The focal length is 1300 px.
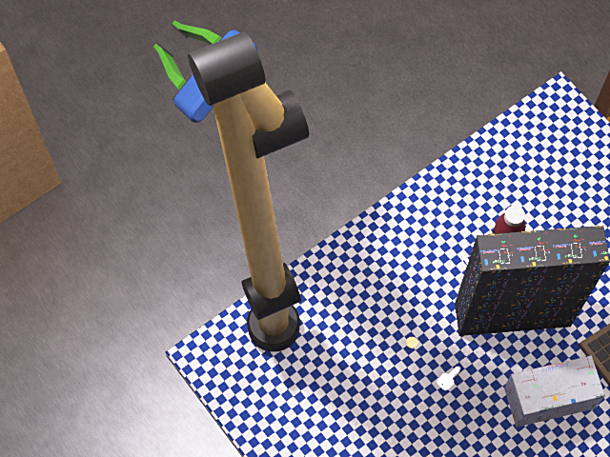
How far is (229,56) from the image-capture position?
4.784 ft

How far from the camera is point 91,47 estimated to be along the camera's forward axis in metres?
3.07

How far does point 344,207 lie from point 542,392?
102.5 centimetres

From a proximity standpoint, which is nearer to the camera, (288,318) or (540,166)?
(288,318)

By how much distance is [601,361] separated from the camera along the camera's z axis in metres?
2.05

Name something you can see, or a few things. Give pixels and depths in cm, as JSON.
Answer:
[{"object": "key", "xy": [447, 379], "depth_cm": 205.8}]

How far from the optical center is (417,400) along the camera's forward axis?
2048 millimetres

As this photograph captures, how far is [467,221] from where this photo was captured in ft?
7.10

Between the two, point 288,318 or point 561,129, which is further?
point 561,129

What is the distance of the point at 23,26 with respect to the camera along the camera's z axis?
3.09m

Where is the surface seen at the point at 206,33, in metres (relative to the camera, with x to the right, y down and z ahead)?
(-0.135, -0.267, 1.781)

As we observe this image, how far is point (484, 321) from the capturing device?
2.03 metres

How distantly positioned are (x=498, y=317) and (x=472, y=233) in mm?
193

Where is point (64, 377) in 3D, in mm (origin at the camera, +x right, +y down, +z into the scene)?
(-511, 317, 2763)

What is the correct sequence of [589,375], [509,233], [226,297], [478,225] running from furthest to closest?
[226,297], [478,225], [589,375], [509,233]

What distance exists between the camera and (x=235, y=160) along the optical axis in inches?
63.10

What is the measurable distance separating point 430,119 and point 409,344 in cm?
102.4

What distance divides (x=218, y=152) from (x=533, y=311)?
1.15 metres
